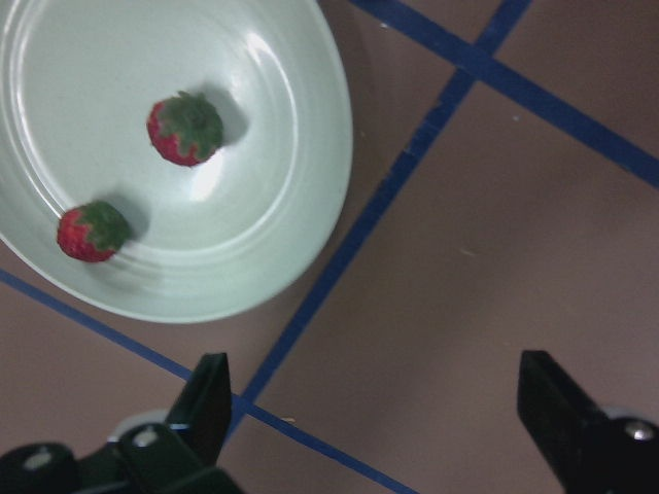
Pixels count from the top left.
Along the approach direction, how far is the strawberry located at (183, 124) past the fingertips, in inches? 2.4 in
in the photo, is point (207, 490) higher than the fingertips no
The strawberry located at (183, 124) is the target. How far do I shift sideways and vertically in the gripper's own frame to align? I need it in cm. left: 7.8 cm and up: 7.9 cm
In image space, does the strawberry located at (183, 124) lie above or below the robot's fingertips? above
